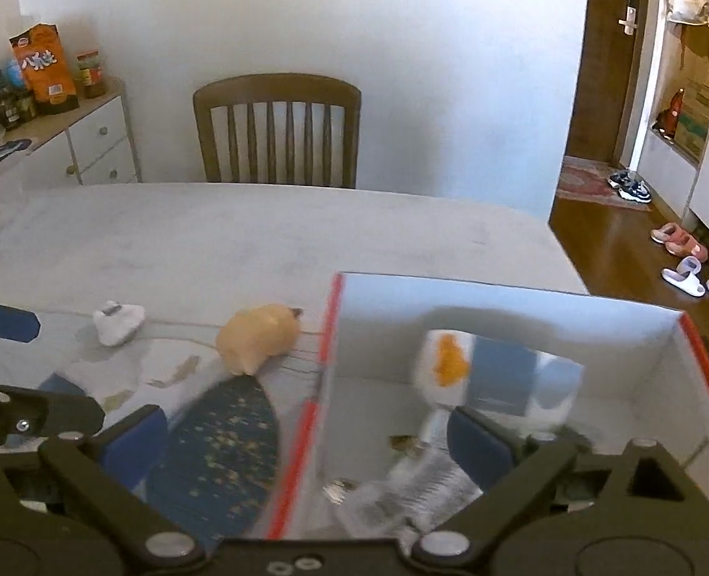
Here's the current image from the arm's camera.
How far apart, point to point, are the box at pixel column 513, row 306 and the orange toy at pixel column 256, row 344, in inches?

Approximately 7.8 inches

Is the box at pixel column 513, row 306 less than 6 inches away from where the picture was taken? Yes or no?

No

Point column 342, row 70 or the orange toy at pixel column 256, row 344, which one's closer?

The orange toy at pixel column 256, row 344

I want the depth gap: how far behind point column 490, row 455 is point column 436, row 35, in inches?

Approximately 37.2 inches

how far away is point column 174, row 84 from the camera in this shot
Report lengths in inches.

Approximately 45.5 inches

